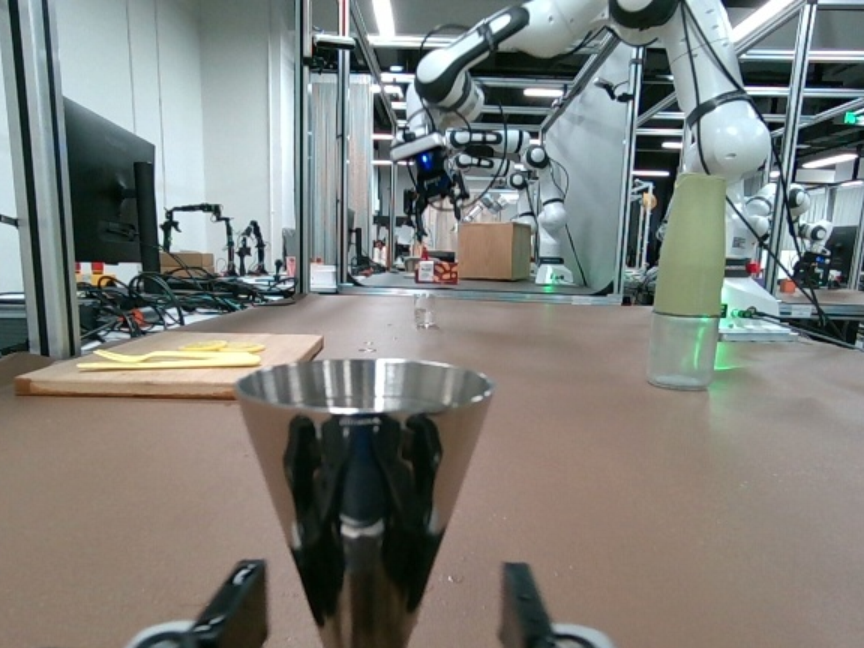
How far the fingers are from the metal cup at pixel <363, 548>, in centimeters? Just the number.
6.1
